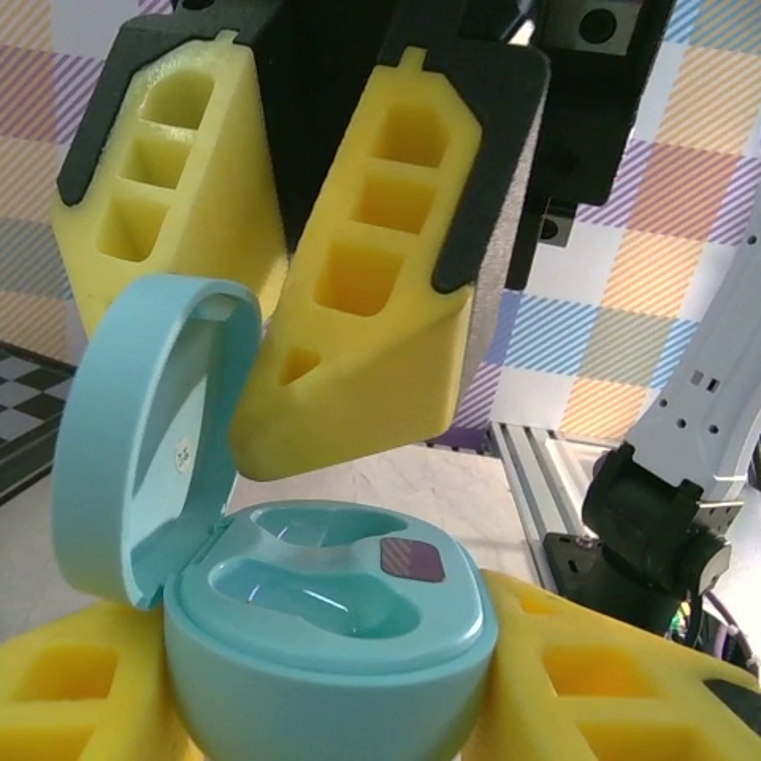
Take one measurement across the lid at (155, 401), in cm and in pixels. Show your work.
Actual size ≈ 3.5 cm
Opposite edges: (121, 601), (178, 276)
Size in the image = √((178 − 121)² + (601 − 276)²) = 330 px
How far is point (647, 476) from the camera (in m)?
0.41
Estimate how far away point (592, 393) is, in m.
0.74
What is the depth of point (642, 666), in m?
0.06
